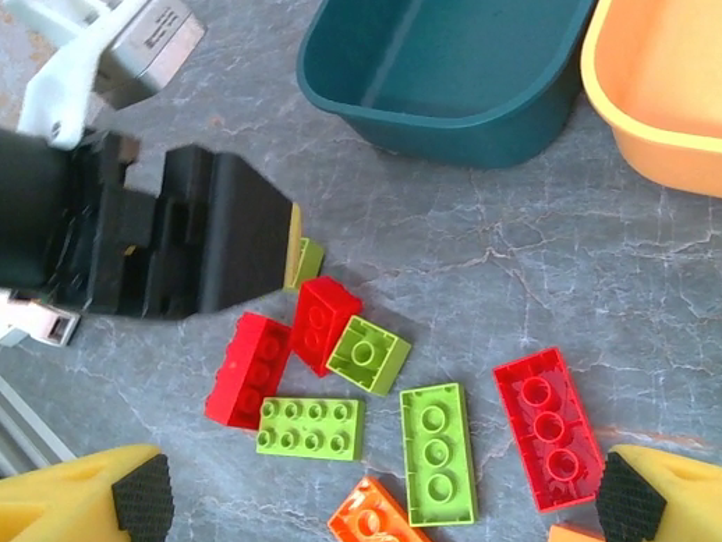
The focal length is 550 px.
1. Which way — left or right — should the gripper slide to avoid the red brick at (547, 427)?
a. left b. right
a
2. Robot gripper question: is the green brick at (435, 453) more than 0.078 meters from the fingertips in a straight line?
a. Yes b. No
a
3. Would moving the gripper ahead by 0.08 meters carry its fingertips past the red brick at (547, 427)?
a. Yes b. No
b
4. Determine whether a 0.16 meters forward translation of the gripper moves the fingertips beyond the point level with the orange brick at (390, 539).
a. Yes b. No
a
5. If the robot picked up the red brick at (547, 427), which way would it have to carry it in the image to reach the orange brick at (390, 539), down or up?
a. down b. up
a
6. Horizontal position check: is the orange brick at (390, 539) right or left of the red brick at (547, 427) in the image?
a. right b. left
b
